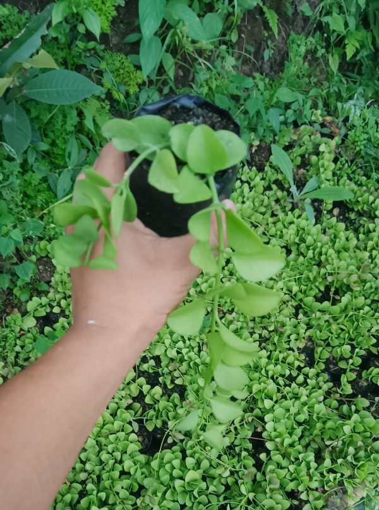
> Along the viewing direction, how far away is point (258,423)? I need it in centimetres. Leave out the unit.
86.7
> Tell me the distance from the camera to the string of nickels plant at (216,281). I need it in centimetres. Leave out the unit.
49.9
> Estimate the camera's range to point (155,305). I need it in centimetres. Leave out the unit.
61.6
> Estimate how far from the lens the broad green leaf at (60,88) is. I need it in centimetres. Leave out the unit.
82.1
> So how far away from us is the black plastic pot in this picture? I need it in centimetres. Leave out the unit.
53.5
